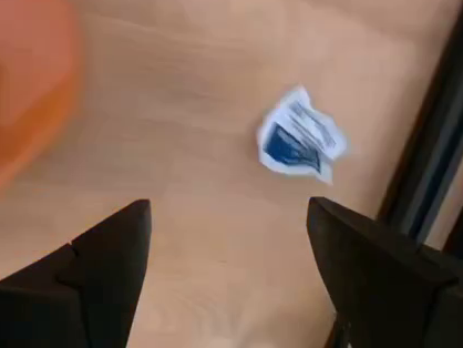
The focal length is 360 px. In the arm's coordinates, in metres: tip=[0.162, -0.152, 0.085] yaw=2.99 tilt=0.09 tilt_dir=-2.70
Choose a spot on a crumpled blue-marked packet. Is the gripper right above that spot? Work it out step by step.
Crumpled blue-marked packet: pixel (300, 142)
Going straight down, the gripper lands at: (200, 132)
Gap right in the image ~ 0.057 m
Gap up in the image ~ -0.007 m
Image right, in the arm's axes = (cos(yaw), sin(yaw)) = (cos(2.99), sin(2.99)) = (-0.989, 0.151)
Image up, in the arm's axes = (-sin(yaw), cos(yaw)) = (-0.151, -0.989)
Move = gap right * image right + gap up * image up = 0.057 * (-0.989, 0.151) + (-0.007) * (-0.151, -0.989) = (-0.055, 0.016) m
Target = tip + move = (0.162, -0.152) + (-0.055, 0.016) = (0.107, -0.136) m
Distance to move = sqrt((-0.055)**2 + 0.016**2) = 0.057 m
Lined up (within 0.02 m)? 0.057 >= 0.02, so no
